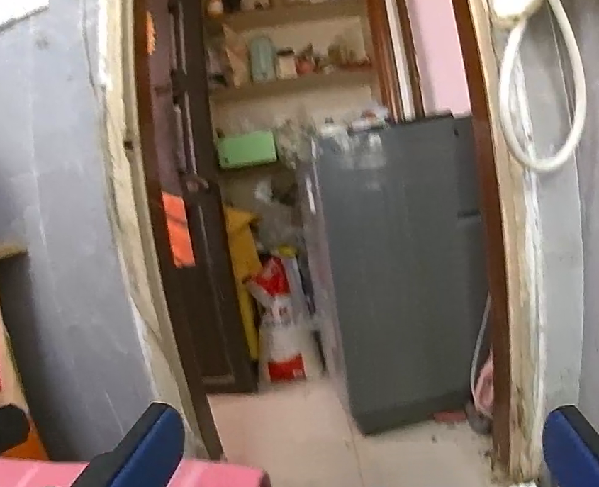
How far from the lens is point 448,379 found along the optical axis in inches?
43.06

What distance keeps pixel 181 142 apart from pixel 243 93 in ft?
1.77

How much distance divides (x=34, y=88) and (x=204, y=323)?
1.03 metres

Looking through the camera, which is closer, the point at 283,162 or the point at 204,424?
the point at 204,424

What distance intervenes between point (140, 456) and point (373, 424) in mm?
1135

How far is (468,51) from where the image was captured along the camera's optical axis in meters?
0.75

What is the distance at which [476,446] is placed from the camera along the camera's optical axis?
95.0 centimetres

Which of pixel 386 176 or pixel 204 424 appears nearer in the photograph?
pixel 204 424

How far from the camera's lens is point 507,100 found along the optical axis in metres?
0.55

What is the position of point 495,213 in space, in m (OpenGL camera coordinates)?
(0.363, 0.062, -0.756)

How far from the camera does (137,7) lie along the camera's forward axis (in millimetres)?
720

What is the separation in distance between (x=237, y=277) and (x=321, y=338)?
374 mm

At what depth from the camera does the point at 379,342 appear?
1.07 meters

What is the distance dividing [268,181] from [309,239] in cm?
39.5

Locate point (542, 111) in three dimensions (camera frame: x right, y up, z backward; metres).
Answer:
(0.416, 0.242, -0.654)

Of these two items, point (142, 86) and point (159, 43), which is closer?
point (142, 86)

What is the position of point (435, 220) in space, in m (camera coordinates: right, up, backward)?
(0.337, 0.061, -1.050)

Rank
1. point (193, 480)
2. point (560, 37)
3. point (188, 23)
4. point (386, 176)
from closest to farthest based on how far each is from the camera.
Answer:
point (193, 480), point (560, 37), point (386, 176), point (188, 23)

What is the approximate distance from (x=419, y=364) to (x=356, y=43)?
1484 mm

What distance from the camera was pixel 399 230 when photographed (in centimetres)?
104.6

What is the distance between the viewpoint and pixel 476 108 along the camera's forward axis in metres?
0.76

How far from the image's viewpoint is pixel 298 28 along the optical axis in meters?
1.87

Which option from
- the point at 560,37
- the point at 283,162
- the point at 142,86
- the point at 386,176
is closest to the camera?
the point at 560,37
